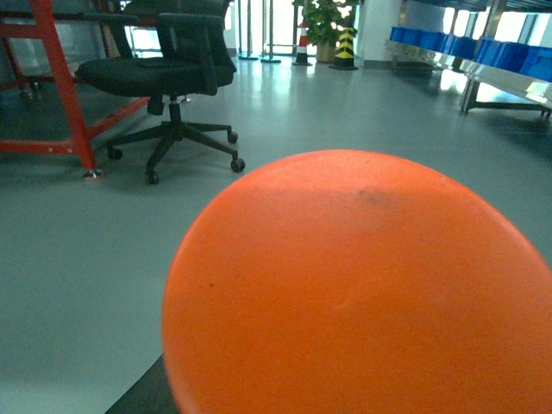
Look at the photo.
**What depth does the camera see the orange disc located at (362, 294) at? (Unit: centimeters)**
It's roughly 7.0 cm from the lens.

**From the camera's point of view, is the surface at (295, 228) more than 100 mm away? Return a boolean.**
False

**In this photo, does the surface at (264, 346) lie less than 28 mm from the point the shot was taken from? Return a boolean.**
False

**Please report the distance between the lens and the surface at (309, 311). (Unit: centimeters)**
Maybe 6.8 cm.

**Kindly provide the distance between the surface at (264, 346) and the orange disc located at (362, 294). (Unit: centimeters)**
It comes to 2.2 cm.

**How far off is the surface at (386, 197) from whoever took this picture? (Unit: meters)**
0.086 m.

